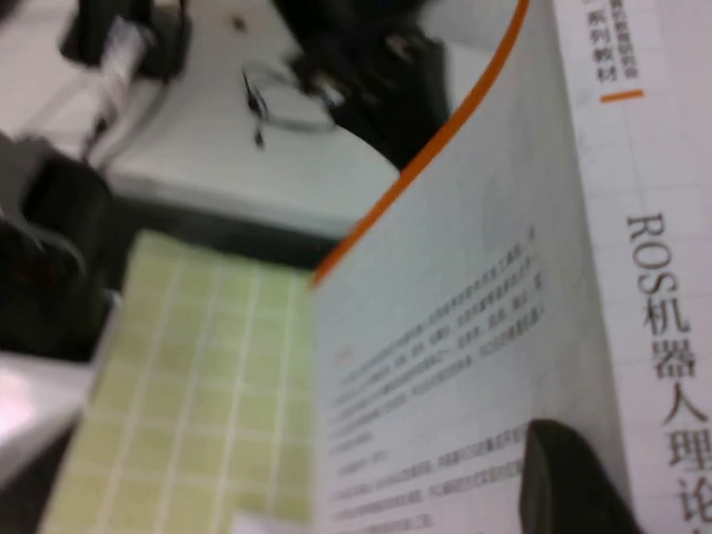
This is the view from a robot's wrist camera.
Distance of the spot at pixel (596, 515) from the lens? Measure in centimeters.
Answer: around 8.0 cm
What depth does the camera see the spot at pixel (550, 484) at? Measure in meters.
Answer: around 0.087 m
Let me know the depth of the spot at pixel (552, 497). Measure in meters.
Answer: around 0.084 m
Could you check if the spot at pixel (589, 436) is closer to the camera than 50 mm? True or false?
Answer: false
